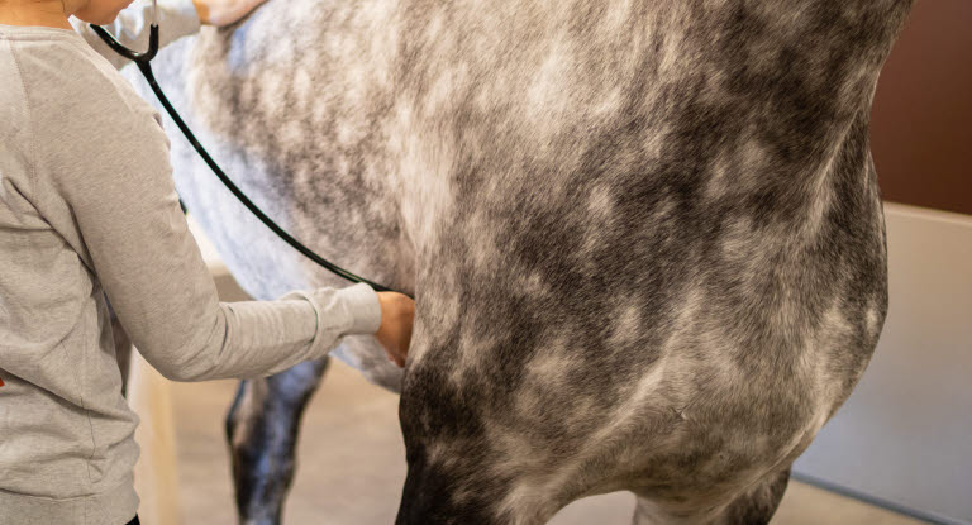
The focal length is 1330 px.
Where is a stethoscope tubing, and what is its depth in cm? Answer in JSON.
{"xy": [208, 158], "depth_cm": 145.0}
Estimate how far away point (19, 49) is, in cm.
98.6
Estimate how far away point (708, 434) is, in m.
1.20
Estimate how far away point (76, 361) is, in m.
1.09
